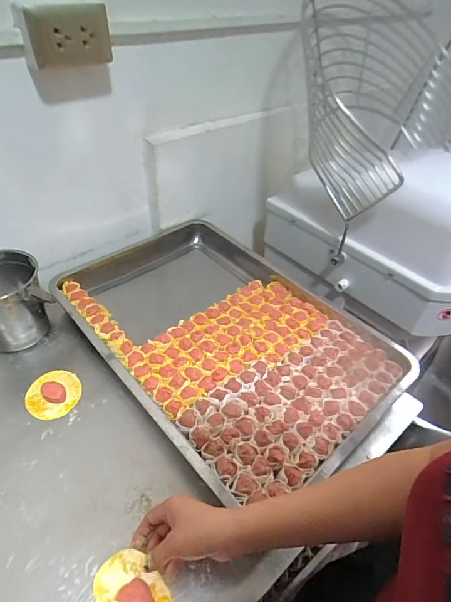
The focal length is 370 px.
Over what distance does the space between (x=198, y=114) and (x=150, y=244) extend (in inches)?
15.08

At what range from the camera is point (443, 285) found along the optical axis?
703 mm

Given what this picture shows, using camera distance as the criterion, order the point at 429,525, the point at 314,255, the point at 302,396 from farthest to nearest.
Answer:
the point at 314,255, the point at 302,396, the point at 429,525

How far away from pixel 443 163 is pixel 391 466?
672mm

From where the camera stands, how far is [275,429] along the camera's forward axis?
1.717 feet

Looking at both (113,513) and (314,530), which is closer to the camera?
(314,530)

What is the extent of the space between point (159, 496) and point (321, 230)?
24.38 inches

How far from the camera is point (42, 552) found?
0.428m

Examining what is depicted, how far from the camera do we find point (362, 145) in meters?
0.655

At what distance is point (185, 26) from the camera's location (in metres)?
0.612

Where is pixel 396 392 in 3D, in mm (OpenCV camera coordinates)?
(266, 143, 570)

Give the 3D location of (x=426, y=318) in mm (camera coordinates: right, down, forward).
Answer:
(408, 35, 744)

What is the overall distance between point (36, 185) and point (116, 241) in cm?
20.0

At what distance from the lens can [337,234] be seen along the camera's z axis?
0.797 metres

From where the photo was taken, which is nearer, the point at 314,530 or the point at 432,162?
the point at 314,530

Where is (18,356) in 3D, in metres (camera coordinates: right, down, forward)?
(-0.359, 0.096, 0.636)

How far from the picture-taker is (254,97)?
2.920ft

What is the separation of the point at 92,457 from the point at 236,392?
0.735 ft

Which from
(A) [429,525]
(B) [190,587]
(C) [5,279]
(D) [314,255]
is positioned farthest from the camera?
(D) [314,255]

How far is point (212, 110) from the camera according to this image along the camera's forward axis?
3.118 ft

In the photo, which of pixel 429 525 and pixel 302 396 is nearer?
pixel 429 525

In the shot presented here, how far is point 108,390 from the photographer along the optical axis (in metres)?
0.591

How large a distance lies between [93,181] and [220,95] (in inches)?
15.93
